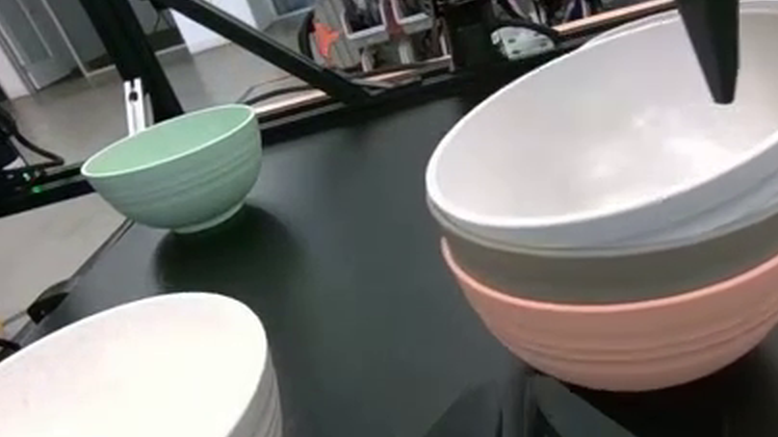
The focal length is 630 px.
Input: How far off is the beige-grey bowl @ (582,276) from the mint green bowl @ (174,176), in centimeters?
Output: It's about 39 cm.
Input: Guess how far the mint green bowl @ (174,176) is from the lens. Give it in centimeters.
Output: Approximately 48 cm.
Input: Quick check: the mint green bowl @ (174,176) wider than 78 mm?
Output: Yes
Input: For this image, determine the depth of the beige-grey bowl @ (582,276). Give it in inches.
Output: Estimated at 7 in.
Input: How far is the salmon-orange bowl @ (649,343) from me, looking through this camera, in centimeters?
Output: I'd estimate 20 cm.
